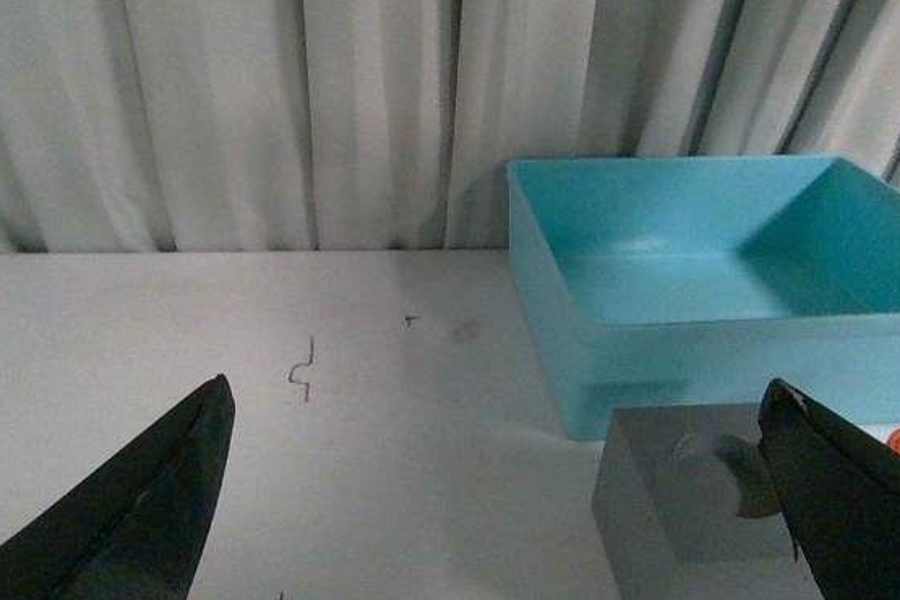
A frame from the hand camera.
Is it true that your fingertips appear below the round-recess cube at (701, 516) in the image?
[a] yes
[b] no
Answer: [b] no
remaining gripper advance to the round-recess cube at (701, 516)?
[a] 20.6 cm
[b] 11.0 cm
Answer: [b] 11.0 cm
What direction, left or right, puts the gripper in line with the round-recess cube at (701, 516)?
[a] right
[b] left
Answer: [a] right
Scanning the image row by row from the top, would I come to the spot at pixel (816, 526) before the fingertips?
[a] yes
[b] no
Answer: [b] no
